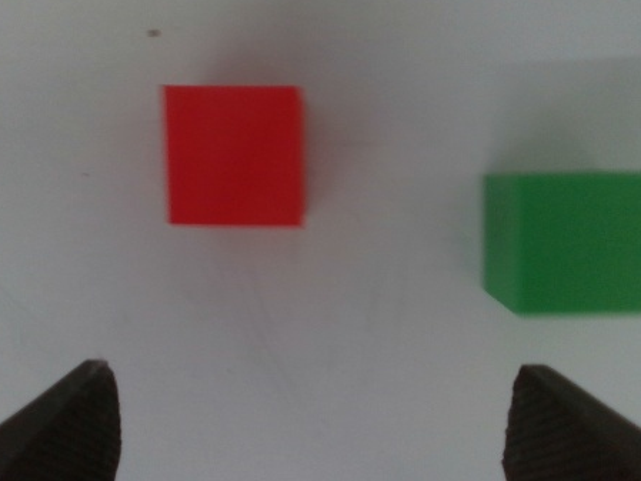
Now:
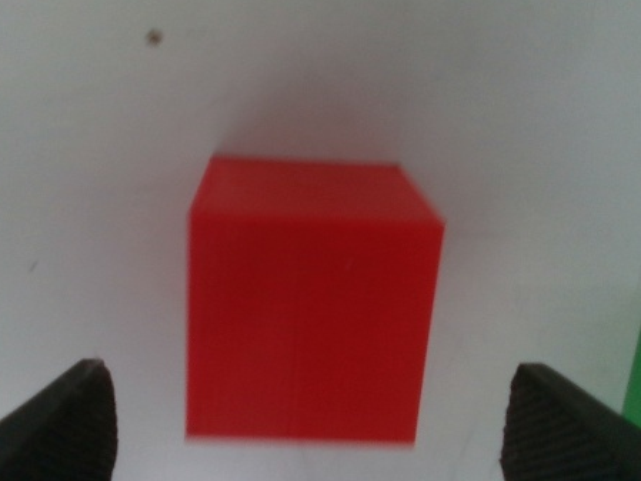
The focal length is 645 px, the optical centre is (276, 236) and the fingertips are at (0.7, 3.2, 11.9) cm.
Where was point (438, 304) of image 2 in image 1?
[342, 193]
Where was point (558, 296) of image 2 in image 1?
[420, 185]
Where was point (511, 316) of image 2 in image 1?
[391, 200]
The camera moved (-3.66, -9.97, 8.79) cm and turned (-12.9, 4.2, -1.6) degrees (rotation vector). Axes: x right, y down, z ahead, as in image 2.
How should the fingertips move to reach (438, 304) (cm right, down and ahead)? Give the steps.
Same point in image 1: (342, 193)
Lens distortion: small
Corrected for the turn = (342, 193) rotated by (12.9, -4.2, 1.6) degrees = (299, 44)
Disparity in y = 44 - 304 = -260 px
Pixels from centre = 44 - 236 = -192 px
Depth = (focal length * move down - pixels from centre * move ahead) / disparity = (645 * (-9.97) - (-192) * 8.79) / (-260) = (-6430.65 - (-1687.68)) / (-260) = -4742.97 / (-260) = 18.2 cm
Right of the camera = (x - centre x) * depth / focal length = (438 - 276) * 18.2 / 645 = 4.6 cm
Down from the camera = (y - centre y) * depth / focal length = (304 - 236) * 18.2 / 645 = 1.9 cm
From the fingertips = (right, down, depth) - fingertips = (4.6, 1.9, 18.2) - (0.7, 3.2, 11.9) = (3.9, -1.3, 6.3) cm
Between the fingers? no
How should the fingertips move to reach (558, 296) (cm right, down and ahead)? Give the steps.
Same point in image 1: (420, 185)
Lens distortion: small
Corrected for the turn = (420, 185) rotated by (12.9, -4.2, 1.6) degrees = (380, 39)
Disparity in y = 39 - 296 = -257 px
Pixels from centre = 39 - 236 = -197 px
Depth = (focal length * move down - pixels from centre * move ahead) / disparity = (645 * (-9.97) - (-197) * 8.79) / (-257) = (-6430.65 - (-1731.63)) / (-257) = -4699.02 / (-257) = 18.3 cm
Right of the camera = (x - centre x) * depth / focal length = (558 - 276) * 18.3 / 645 = 8.0 cm
Down from the camera = (y - centre y) * depth / focal length = (296 - 236) * 18.3 / 645 = 1.7 cm
From the fingertips = (right, down, depth) - fingertips = (8.0, 1.7, 18.3) - (0.7, 3.2, 11.9) = (7.3, -1.5, 6.4) cm
Between the fingers? no
